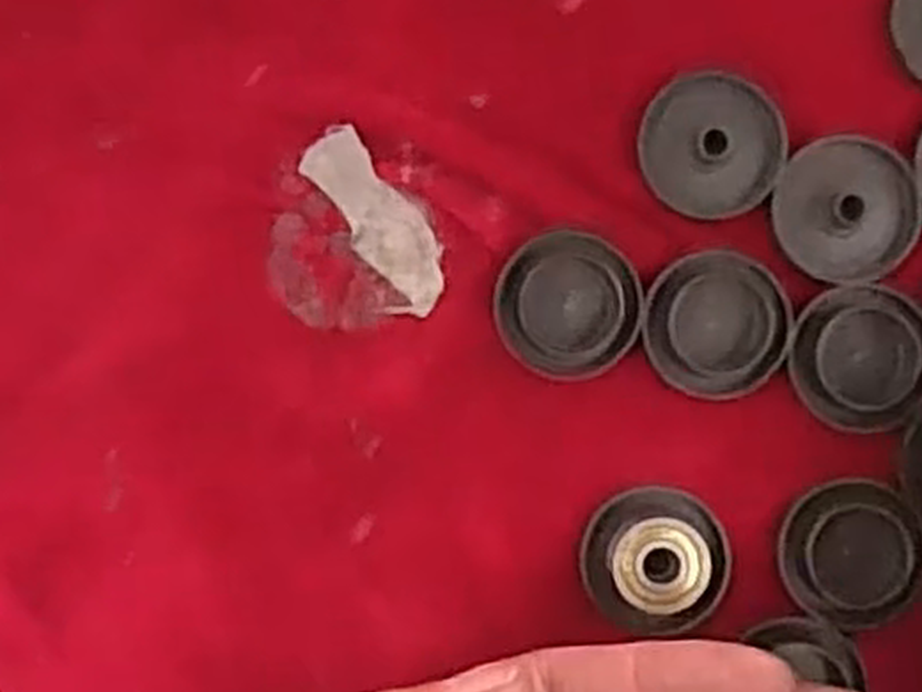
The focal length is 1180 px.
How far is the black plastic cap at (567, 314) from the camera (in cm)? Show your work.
Edges: (567, 228), (567, 380)
Real size ≈ 3.5 cm
Size in the image = 380 - 228 = 152 px
Depth = focal length * real size / size in the image = 1180 * 3.5 / 152 = 27.2 cm
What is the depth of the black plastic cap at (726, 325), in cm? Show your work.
Edges: (716, 249), (716, 401)
Real size ≈ 3.5 cm
Size in the image = 401 - 249 = 152 px
Depth = focal length * real size / size in the image = 1180 * 3.5 / 152 = 27.2 cm
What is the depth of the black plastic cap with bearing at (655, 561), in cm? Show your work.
Edges: (578, 561), (732, 561)
Real size ≈ 3.5 cm
Size in the image = 732 - 578 = 154 px
Depth = focal length * real size / size in the image = 1180 * 3.5 / 154 = 26.8 cm
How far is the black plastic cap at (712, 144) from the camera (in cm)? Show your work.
Edges: (636, 144), (788, 144)
Real size ≈ 3.5 cm
Size in the image = 788 - 636 = 152 px
Depth = focal length * real size / size in the image = 1180 * 3.5 / 152 = 27.2 cm
